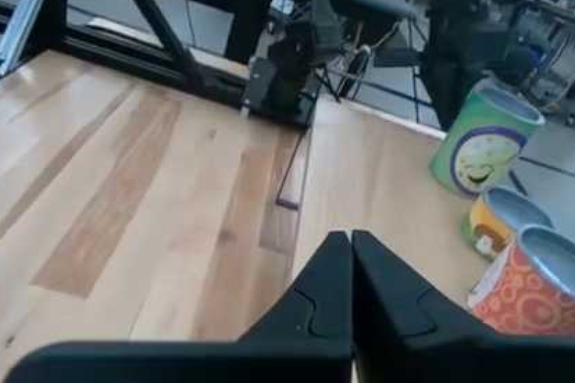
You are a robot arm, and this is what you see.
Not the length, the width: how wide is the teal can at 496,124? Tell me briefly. The width across the teal can at 496,124 works out to 5.9 centimeters.
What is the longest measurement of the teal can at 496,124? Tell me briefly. End to end, the teal can at 496,124 spans about 10.3 centimeters.
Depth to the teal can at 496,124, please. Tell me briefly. The distance from the camera to the teal can at 496,124 is 37.3 centimeters.
